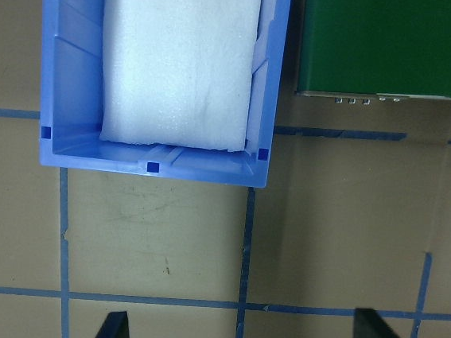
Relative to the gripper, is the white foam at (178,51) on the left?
Yes
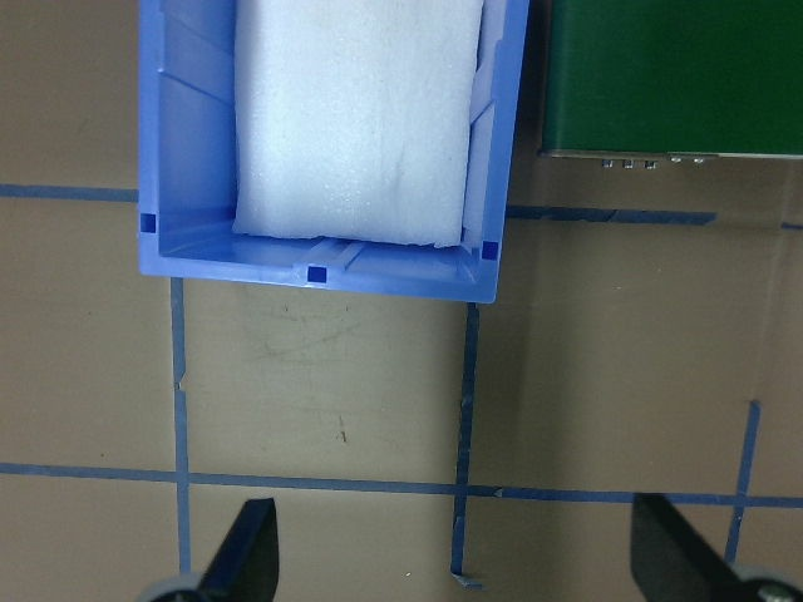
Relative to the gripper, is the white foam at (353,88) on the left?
Yes
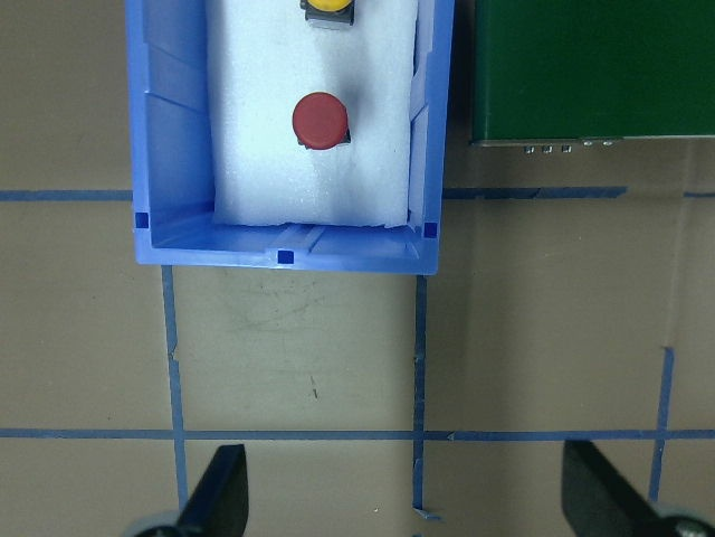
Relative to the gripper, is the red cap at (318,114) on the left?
Yes
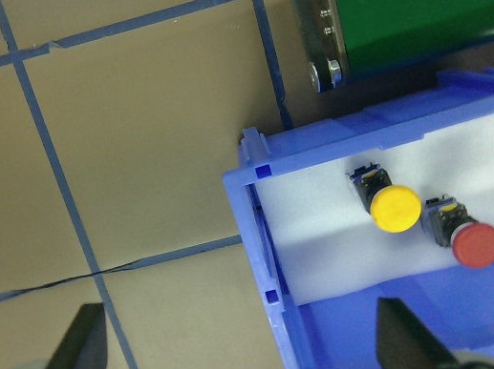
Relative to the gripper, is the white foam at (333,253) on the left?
No
